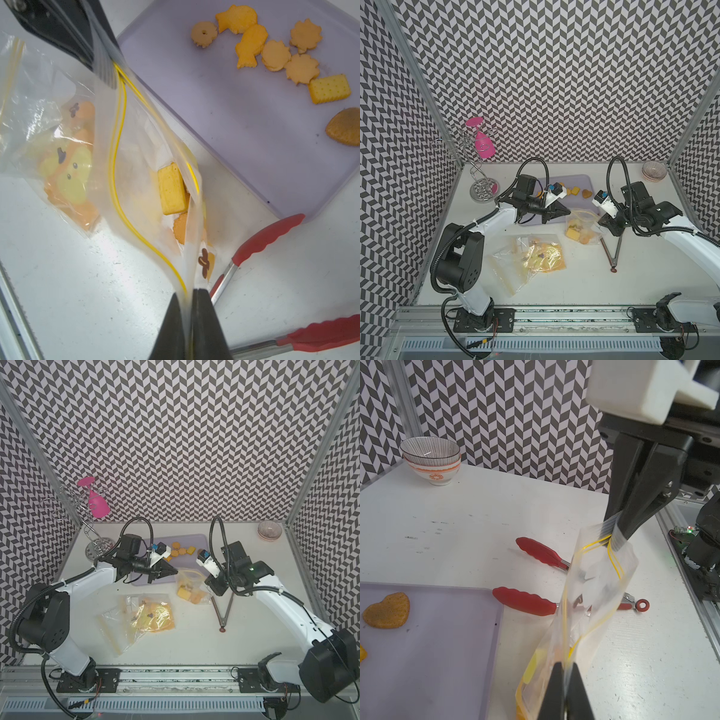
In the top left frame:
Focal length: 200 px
**Lateral shift needed to align the end effector with the lilac tray at (248, 131)?**
Right 10.1 cm

**How far should you strafe to line up with the browner heart at (348, 126)?**
Right 21.5 cm

**What's the along-axis gap between the gripper tips and the browner heart at (348, 126)?**
~19.8 cm

**Going 30 cm along the direction the fingers point: short of the lilac tray at (248, 131) still?**
No

